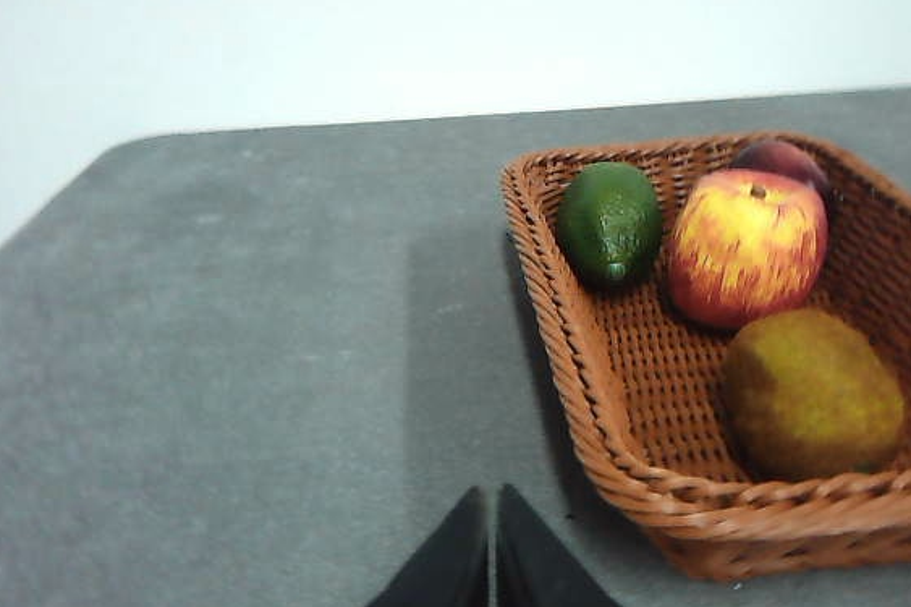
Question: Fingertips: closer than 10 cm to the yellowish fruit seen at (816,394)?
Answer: No.

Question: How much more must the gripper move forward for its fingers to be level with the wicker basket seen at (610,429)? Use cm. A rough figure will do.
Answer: 9

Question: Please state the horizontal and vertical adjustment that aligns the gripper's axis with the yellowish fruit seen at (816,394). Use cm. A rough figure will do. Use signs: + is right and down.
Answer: (11, 4)

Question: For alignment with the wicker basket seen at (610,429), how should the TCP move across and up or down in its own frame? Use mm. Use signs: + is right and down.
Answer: (34, 34)

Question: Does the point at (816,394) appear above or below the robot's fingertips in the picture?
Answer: Above.

